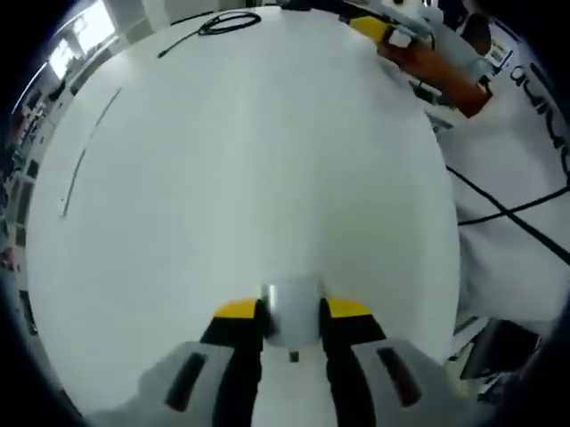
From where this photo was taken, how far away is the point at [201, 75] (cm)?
21.6
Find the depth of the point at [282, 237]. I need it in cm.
15.3
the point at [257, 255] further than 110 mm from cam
yes
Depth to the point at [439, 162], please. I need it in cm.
17.0
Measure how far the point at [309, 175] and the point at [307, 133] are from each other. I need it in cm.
4.8
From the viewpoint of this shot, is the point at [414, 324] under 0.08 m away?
no
